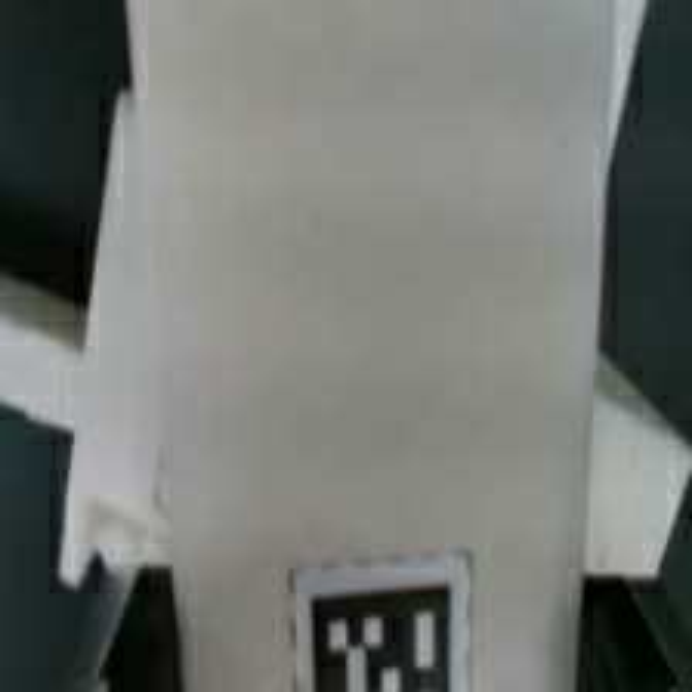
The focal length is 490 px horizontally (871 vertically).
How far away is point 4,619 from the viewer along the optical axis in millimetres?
221

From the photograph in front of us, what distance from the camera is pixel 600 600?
0.257ft

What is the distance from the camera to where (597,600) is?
0.258 feet
